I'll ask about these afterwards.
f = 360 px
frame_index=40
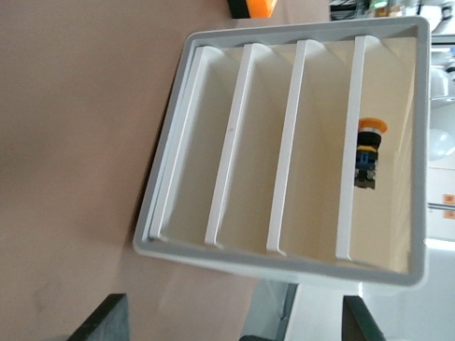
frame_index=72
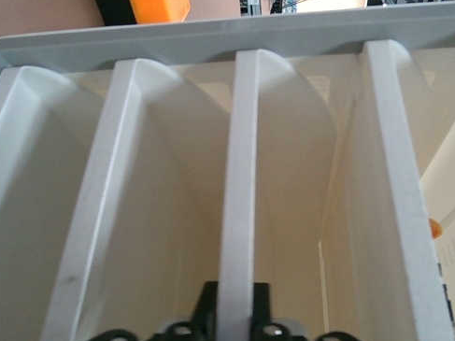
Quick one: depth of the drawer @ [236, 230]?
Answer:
5.8 inches
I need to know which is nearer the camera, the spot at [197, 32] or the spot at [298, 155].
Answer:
The spot at [197, 32]
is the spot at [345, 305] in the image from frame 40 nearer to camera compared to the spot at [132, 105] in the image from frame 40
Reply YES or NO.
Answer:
YES
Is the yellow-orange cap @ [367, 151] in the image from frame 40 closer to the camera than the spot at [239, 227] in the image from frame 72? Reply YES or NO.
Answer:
NO
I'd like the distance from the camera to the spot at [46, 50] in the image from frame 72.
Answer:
8.3 inches
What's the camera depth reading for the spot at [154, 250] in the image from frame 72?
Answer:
8.5 inches
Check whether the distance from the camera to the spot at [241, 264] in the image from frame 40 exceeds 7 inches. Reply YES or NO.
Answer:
YES
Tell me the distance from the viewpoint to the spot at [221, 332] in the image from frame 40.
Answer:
26.4 inches
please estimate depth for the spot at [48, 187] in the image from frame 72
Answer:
9.1 inches
